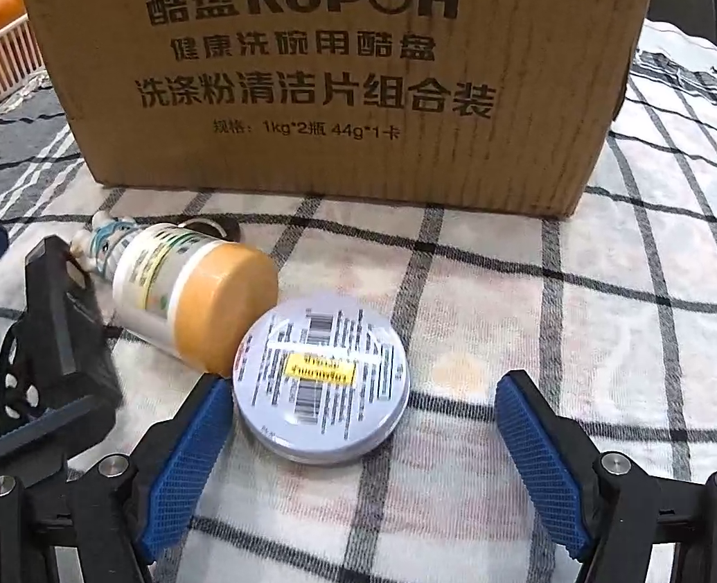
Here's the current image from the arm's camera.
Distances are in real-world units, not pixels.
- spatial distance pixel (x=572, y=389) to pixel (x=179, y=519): 120 mm
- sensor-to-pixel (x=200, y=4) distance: 107 mm
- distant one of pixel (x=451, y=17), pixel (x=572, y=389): pixel (x=572, y=389)
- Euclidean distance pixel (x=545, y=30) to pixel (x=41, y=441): 182 mm
